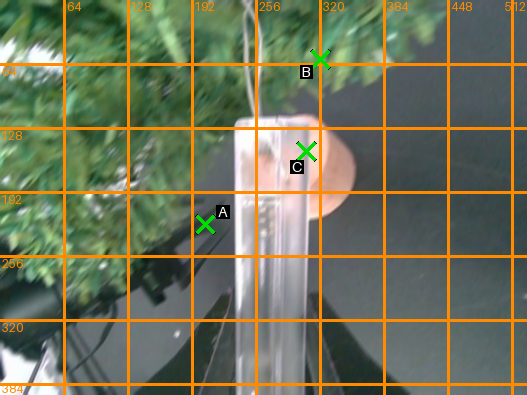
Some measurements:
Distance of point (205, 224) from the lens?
13.6 inches
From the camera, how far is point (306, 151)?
3.3 inches
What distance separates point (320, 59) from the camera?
5.0 inches
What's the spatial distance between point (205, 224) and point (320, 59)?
9.7 inches
